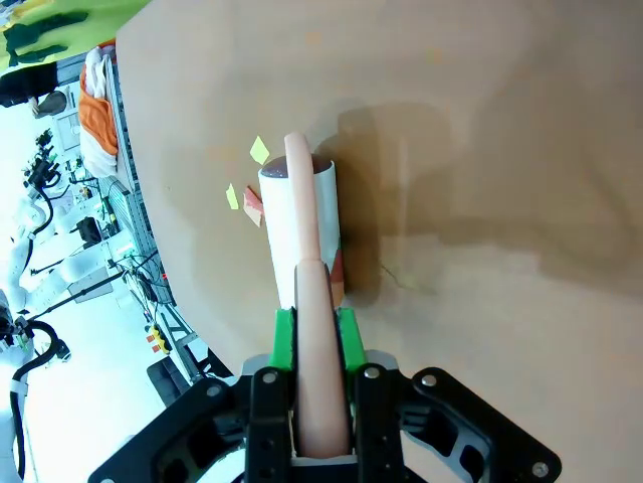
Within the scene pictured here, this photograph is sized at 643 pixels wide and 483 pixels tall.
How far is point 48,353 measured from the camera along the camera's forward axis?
609 mm

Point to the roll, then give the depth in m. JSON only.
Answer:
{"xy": [302, 226], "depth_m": 0.167}

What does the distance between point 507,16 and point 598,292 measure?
11.4 cm

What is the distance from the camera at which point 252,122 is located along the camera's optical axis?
0.261m

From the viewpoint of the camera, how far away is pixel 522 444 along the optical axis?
0.245 feet

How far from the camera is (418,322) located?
20.7cm

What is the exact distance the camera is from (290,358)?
0.120 m

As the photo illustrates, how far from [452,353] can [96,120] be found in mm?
1546

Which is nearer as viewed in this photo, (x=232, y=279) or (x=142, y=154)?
(x=232, y=279)

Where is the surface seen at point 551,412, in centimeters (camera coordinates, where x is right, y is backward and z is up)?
(12.0, -15.2, -8.6)

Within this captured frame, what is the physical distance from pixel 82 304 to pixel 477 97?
12.844ft

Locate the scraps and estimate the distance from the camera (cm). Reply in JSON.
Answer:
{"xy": [248, 196], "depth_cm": 30.7}

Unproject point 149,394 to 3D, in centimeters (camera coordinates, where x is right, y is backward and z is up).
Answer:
(-158.2, -289.9, -133.1)

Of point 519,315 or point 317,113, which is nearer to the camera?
point 519,315

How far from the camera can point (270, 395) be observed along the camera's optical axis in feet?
0.324

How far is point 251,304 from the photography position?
396 millimetres

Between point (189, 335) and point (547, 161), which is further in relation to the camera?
point (189, 335)

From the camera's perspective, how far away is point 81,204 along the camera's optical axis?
6.706 feet

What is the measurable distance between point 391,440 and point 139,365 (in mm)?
3570
